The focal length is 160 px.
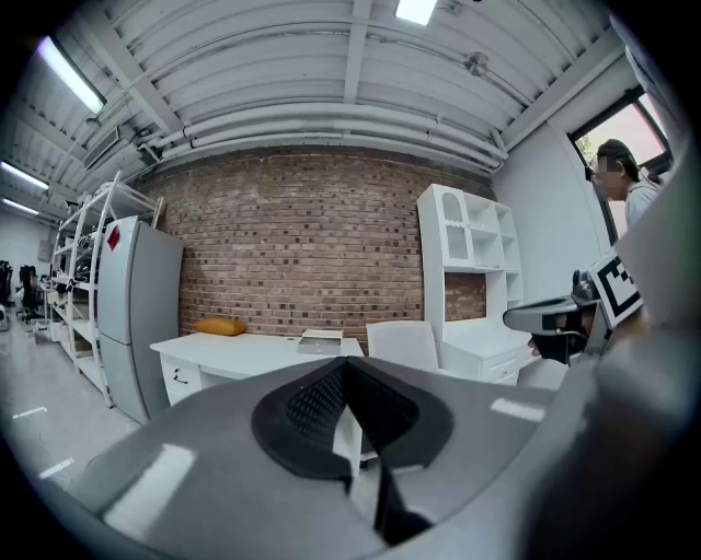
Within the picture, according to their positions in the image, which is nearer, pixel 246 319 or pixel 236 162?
pixel 246 319

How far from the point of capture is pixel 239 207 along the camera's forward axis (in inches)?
49.29

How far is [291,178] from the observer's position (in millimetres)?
1332

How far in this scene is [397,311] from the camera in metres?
1.305

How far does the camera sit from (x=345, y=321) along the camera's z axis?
1.253 metres

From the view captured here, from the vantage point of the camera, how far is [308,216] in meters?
1.310

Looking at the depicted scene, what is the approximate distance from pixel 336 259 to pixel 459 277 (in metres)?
1.164

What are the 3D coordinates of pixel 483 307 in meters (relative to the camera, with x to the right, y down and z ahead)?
(1.401, 0.310, 1.407)

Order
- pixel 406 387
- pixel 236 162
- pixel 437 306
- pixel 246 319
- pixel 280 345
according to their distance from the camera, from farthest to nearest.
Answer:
pixel 236 162, pixel 246 319, pixel 437 306, pixel 280 345, pixel 406 387

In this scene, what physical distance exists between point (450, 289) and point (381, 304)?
69.0 centimetres

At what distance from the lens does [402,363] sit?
92.1 cm

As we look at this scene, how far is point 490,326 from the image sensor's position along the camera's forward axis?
1.193 meters

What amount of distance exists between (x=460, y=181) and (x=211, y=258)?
2.704 meters

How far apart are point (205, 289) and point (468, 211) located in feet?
8.308

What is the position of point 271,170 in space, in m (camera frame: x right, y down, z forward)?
(-0.717, -1.021, 1.321)

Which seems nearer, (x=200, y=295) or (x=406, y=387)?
(x=406, y=387)

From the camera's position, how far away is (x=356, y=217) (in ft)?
4.437

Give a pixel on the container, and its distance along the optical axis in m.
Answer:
(321, 343), 0.910 m
